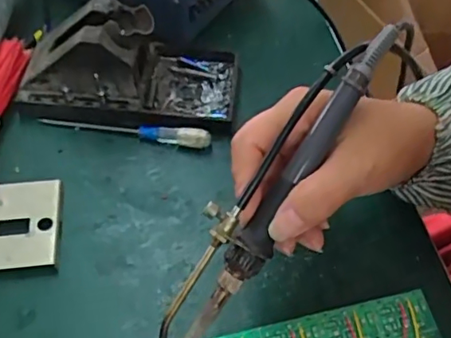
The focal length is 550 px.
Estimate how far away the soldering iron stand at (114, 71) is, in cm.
41.3
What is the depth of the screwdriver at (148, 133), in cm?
40.9
